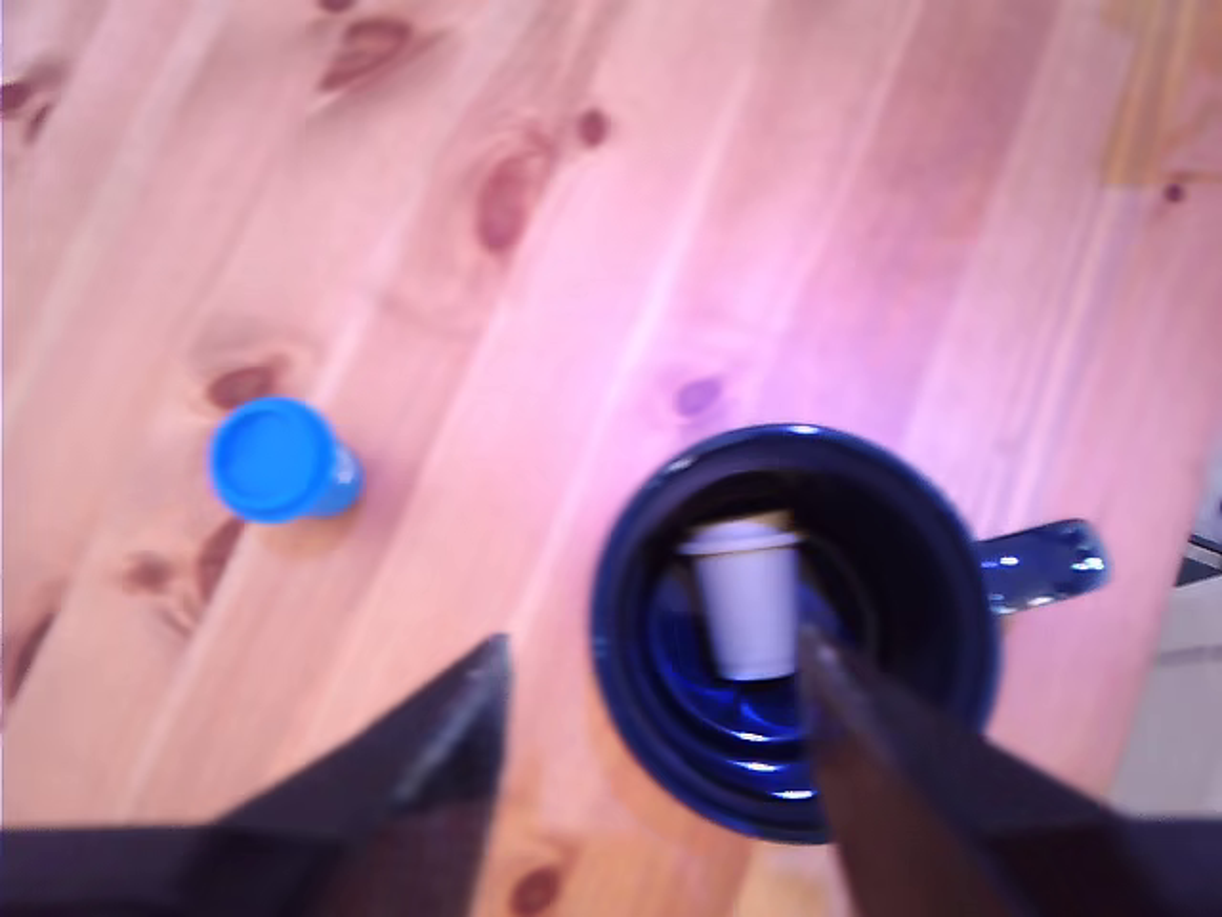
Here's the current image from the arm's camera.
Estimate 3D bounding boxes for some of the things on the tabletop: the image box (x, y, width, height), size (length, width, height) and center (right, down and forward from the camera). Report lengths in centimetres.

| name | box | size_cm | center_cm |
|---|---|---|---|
| blue bottle | [210, 397, 153, 126] | [3.5, 3.3, 4.1] | [-9.5, 0.3, 26.5] |

